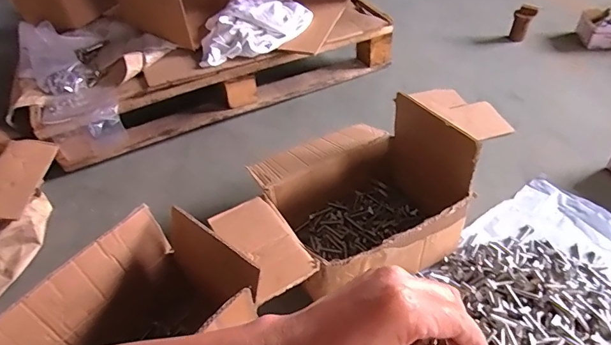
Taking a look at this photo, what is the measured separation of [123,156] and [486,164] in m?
1.039

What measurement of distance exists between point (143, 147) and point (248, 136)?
1.025 feet

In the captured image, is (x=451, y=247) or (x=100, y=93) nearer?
(x=451, y=247)

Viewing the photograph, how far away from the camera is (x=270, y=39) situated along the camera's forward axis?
1185mm

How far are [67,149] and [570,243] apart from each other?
1.255 m

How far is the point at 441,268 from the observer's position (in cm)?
85.3

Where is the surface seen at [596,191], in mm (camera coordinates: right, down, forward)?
(730, 48, 1010)

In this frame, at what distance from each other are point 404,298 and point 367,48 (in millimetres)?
1303

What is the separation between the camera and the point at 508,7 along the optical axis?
1.607m

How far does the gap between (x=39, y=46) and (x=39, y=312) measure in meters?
0.805

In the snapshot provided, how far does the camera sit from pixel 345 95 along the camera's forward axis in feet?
4.458

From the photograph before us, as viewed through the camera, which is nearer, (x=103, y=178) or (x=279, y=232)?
(x=279, y=232)

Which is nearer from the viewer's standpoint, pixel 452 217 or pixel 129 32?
pixel 452 217

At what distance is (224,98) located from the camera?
124.4 cm

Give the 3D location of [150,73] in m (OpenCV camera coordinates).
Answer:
(-0.438, -0.282, 1.153)

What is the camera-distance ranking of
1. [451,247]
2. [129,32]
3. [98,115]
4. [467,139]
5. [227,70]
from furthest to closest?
[129,32]
[227,70]
[98,115]
[451,247]
[467,139]

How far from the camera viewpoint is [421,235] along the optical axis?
741 millimetres

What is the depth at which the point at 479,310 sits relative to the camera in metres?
0.709

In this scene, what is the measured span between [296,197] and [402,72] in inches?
29.91

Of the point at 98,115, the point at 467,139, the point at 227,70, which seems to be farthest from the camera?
the point at 227,70

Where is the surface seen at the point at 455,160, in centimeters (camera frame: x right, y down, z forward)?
(28.0, -2.2, 75.5)

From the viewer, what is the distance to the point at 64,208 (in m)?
1.032

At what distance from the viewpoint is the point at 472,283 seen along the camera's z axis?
30.75 inches
